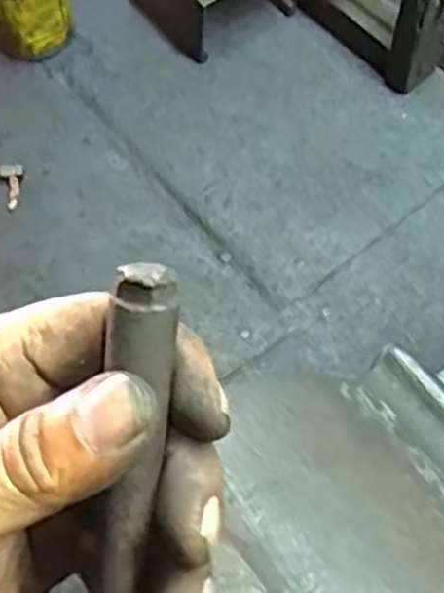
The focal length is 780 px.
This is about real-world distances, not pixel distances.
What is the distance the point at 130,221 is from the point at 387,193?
221 millimetres

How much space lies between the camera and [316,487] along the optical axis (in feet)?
0.972

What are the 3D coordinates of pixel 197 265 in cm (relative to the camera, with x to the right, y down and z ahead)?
(-2.0, -2.5, 62.9)

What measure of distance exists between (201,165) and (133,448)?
506 mm

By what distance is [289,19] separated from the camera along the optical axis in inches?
29.43

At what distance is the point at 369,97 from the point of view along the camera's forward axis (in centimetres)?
71.2

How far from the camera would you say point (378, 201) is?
0.663m

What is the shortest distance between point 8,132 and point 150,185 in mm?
133

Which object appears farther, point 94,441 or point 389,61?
point 389,61

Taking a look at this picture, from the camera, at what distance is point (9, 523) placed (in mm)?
183

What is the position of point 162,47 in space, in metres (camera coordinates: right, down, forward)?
(-0.057, -0.239, 0.730)

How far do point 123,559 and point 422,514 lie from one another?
0.147 m

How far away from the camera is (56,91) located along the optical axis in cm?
68.4

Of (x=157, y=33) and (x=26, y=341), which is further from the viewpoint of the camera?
(x=157, y=33)

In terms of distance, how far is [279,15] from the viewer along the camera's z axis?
747mm

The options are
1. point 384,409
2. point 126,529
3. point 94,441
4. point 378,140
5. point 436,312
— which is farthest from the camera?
point 378,140

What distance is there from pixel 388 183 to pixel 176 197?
0.184m

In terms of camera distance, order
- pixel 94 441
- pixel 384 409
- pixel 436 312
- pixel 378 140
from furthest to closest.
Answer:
1. pixel 378 140
2. pixel 436 312
3. pixel 384 409
4. pixel 94 441

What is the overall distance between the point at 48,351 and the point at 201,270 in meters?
0.425

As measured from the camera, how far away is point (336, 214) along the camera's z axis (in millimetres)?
653

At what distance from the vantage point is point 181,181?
663 millimetres

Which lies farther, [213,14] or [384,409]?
[213,14]

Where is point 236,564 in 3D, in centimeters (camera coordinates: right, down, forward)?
(0.4, 8.8, 26.5)
